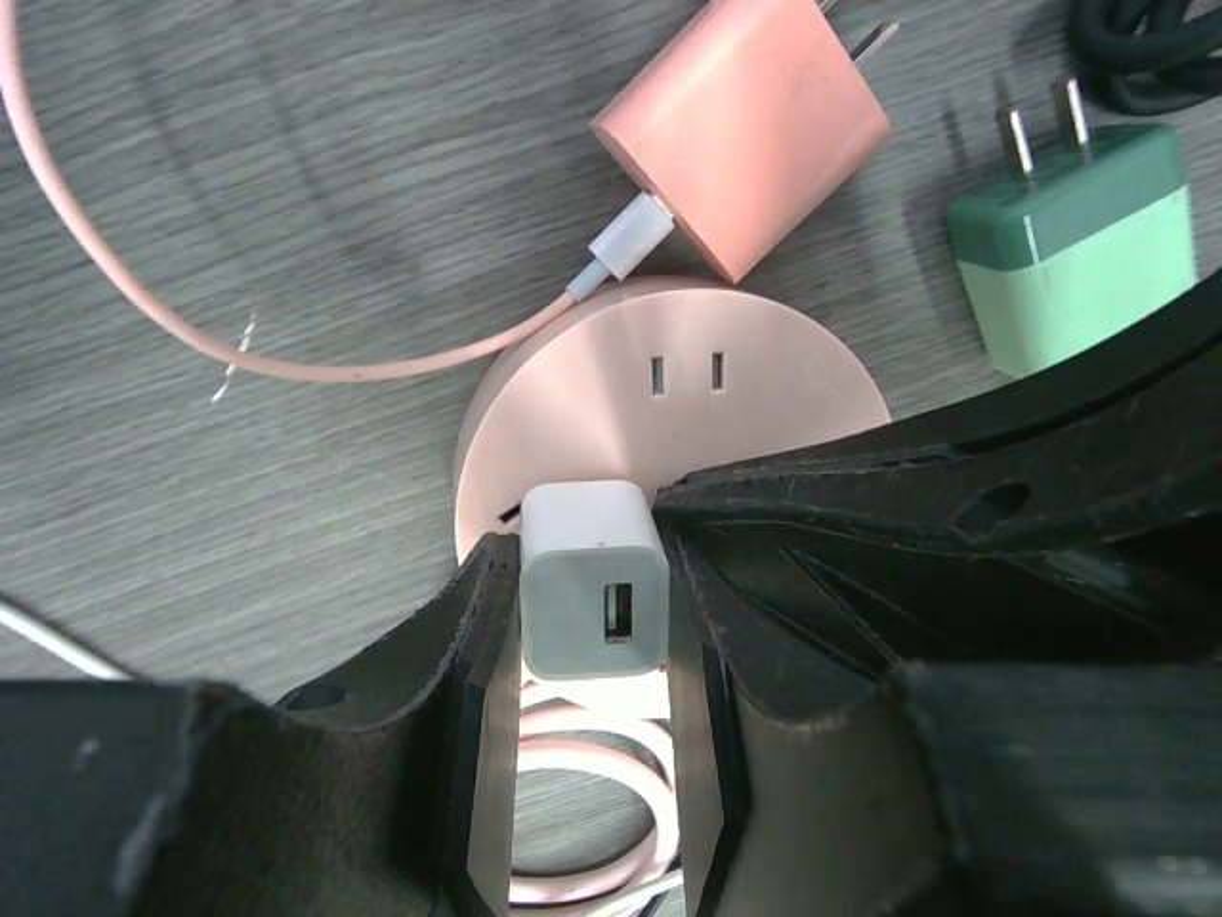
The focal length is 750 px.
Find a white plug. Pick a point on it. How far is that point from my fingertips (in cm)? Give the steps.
Where the fingertips would meet: at (595, 554), depth: about 14.9 cm
White plug: at (596, 581), depth: about 12.8 cm
Forward = object depth - fingertip depth = 12.8 - 14.9 = -2.1 cm
Right of the fingertips: about 0.1 cm
Down from the fingertips: about 0.2 cm
Straight-line distance = sqrt(forward^2 + right^2 + down^2) = sqrt((-2.1)^2 + 0.1^2 + 0.2^2) = 2.1 cm
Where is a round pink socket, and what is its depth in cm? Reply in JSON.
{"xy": [669, 411], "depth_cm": 15.2}
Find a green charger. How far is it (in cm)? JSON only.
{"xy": [1079, 249], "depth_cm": 15.4}
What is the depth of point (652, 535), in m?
0.133
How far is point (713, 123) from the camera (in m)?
0.137
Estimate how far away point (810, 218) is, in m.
0.173
